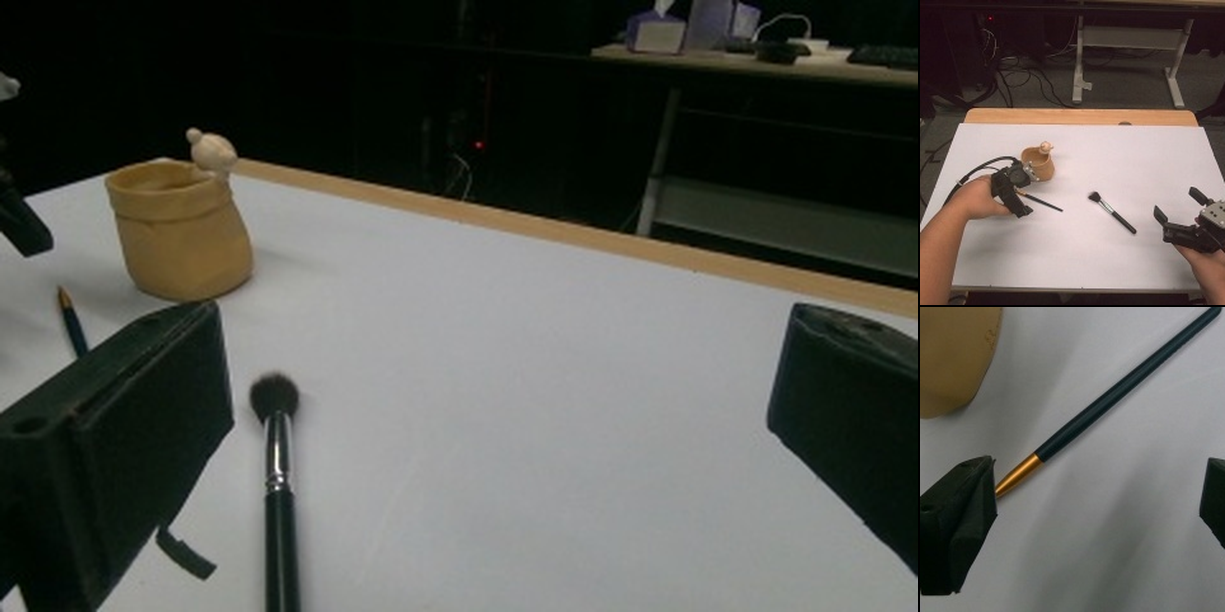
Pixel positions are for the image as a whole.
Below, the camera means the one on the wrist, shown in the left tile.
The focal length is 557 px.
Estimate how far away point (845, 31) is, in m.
1.471
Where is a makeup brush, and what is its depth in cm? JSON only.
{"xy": [276, 470], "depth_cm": 23.2}
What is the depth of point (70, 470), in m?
0.056
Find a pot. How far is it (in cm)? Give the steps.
Pixel: (179, 230)
Endpoints: (120, 234), (236, 205)
Apparent span = sqrt((236 - 120)^2 + (234 - 205)^2) = 120 px
True span ≈ 7.4 cm
Distance from the camera = focal length * true span / apparent span = 557 * 7.4 / 120 = 34.3 cm
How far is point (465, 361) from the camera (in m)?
0.321
